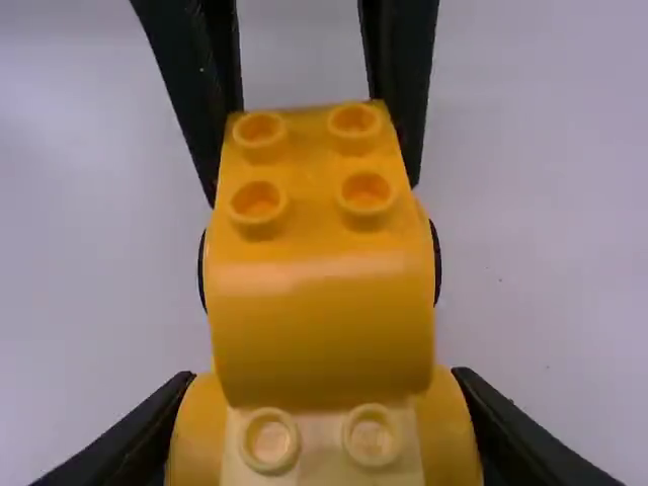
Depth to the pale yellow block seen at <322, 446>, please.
I'd estimate 5.8cm.
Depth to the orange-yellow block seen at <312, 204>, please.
I'd estimate 6.3cm.
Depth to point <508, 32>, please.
I'd estimate 20.5cm.
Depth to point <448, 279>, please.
I'd estimate 12.6cm.
